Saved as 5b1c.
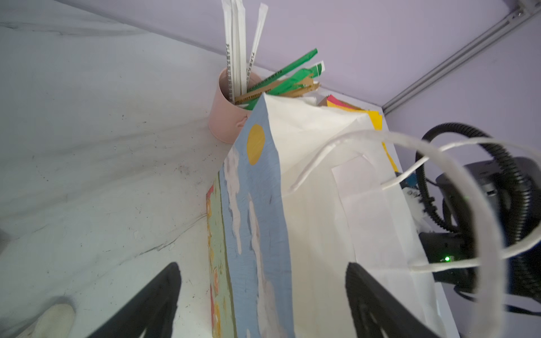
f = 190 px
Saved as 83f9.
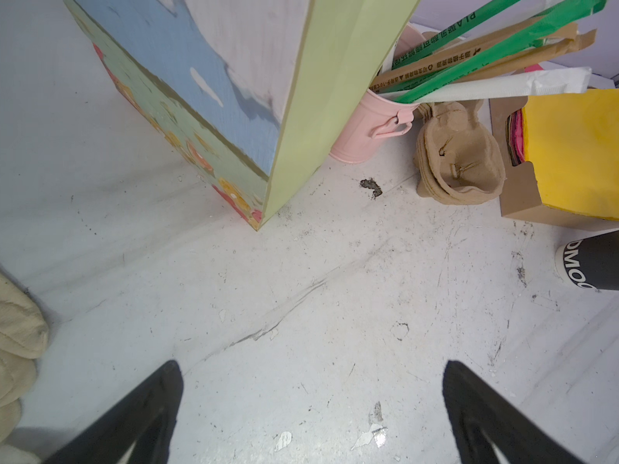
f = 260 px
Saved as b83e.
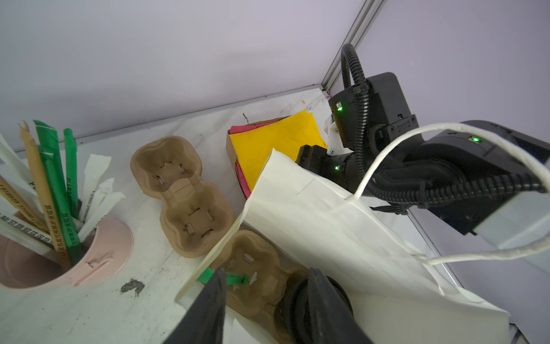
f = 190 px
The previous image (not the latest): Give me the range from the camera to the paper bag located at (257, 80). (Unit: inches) Approx. 3.8 in.
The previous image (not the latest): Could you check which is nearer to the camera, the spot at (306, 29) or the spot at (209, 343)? The spot at (306, 29).
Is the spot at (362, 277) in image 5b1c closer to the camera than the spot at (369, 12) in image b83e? Yes.
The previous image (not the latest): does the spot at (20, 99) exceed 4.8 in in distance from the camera Yes.
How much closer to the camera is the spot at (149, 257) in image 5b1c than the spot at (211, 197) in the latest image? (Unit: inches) 2.3 in.
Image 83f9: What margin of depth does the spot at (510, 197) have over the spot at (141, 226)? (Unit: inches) Approx. 4.2 in.
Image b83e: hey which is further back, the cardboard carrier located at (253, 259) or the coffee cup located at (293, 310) The cardboard carrier.
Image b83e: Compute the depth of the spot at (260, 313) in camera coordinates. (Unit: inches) Approx. 11.9 in.
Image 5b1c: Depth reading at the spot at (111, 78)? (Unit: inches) Approx. 14.3 in.
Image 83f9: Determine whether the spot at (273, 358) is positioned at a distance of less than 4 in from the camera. No.
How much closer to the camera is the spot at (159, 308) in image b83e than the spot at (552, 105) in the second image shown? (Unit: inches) 3.3 in.
